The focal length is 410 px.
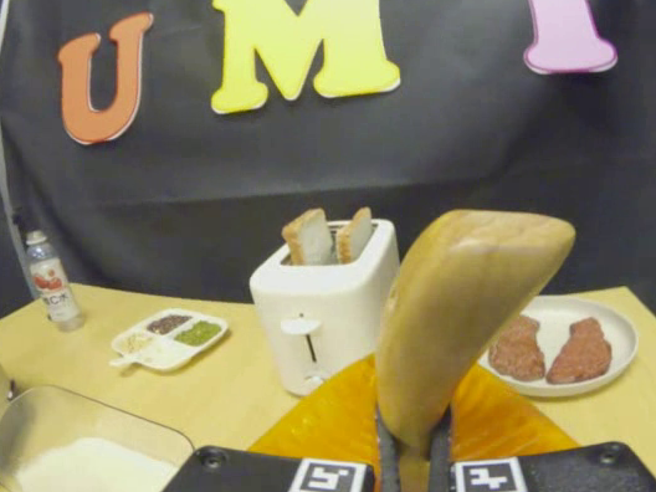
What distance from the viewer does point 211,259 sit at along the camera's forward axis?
2.607 ft

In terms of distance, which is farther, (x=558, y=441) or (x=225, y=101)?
(x=225, y=101)

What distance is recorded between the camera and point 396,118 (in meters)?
0.62

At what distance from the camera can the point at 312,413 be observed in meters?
0.11

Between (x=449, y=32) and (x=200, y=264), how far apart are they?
68.7 cm

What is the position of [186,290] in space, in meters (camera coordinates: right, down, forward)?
(-0.311, 0.115, 0.837)

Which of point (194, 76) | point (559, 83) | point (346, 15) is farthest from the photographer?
point (194, 76)

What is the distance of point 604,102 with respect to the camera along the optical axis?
502mm

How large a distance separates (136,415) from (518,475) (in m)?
0.46

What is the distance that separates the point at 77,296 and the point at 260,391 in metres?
0.61

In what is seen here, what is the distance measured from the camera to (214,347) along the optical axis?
0.55 meters

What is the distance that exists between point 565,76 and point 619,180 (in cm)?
22.5

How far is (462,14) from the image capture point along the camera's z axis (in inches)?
21.03

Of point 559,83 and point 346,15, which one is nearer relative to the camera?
point 559,83

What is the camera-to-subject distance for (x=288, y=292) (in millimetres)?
371

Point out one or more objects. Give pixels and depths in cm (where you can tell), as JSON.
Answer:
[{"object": "white toaster", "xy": [326, 306], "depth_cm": 36.4}, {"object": "bottle", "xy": [50, 278]}, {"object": "plate", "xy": [619, 323], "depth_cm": 38.1}, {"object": "spoon", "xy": [462, 313], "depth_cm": 7.5}, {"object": "small divided dish", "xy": [172, 337], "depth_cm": 57.1}]

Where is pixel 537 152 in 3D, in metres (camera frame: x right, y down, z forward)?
(0.337, -0.169, 0.568)

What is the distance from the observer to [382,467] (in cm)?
8.2
